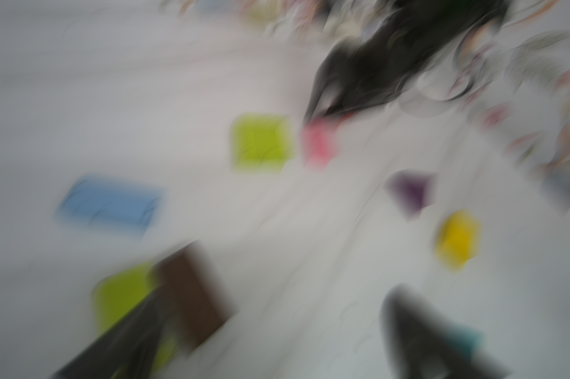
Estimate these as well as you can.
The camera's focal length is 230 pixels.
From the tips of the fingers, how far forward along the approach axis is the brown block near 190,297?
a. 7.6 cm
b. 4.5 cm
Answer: b
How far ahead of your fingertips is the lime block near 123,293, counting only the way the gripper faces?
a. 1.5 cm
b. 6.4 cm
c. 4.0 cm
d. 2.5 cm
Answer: c
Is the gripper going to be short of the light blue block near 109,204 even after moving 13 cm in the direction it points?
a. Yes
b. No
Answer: b
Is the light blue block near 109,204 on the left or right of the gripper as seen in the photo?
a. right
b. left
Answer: b
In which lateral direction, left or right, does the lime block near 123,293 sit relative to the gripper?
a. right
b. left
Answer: b
